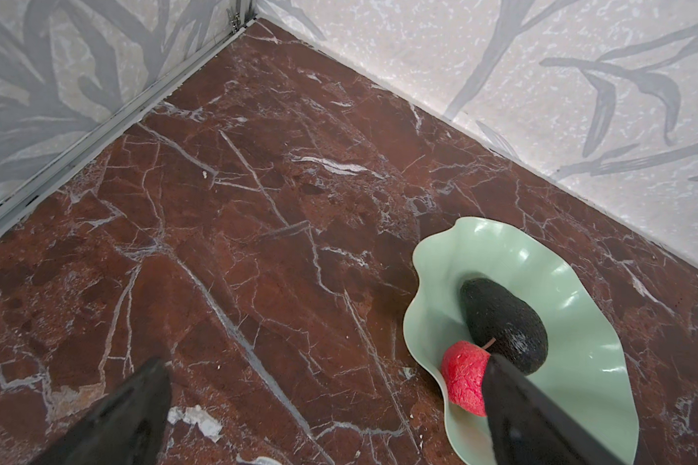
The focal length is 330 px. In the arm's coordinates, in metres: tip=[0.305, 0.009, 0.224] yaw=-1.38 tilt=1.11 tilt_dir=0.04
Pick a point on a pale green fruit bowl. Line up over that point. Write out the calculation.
Pale green fruit bowl: pixel (581, 376)
Where the gripper would land: (240, 420)
Gap right in the image ≈ 0.322 m
Gap up in the image ≈ 0.032 m
Image right, in the arm's axes = (cos(yaw), sin(yaw)) = (cos(-1.38), sin(-1.38)) = (0.190, -0.982)
Image up, in the arm's axes = (-sin(yaw), cos(yaw)) = (0.982, 0.190)
Move = gap right × image right + gap up × image up = 0.322 × (0.190, -0.982) + 0.032 × (0.982, 0.190) = (0.093, -0.310) m
Goal = tip + move = (0.305, 0.009) + (0.093, -0.310) = (0.398, -0.301) m
Length of the move = √(0.093² + (-0.310)²) = 0.324 m
Already lined up (within 0.02 m)? 0.324 ≥ 0.02, so no
